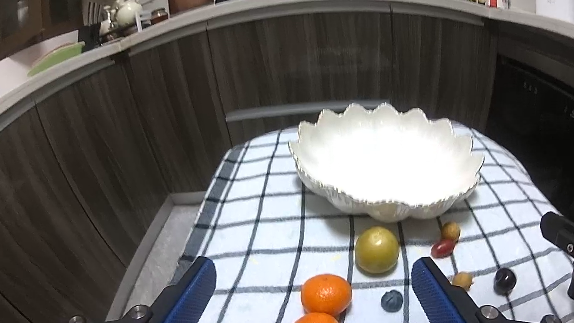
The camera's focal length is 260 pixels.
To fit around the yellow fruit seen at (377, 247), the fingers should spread 0.045 m.
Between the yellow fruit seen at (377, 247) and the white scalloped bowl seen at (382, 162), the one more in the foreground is the yellow fruit.
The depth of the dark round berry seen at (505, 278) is 0.203 m.
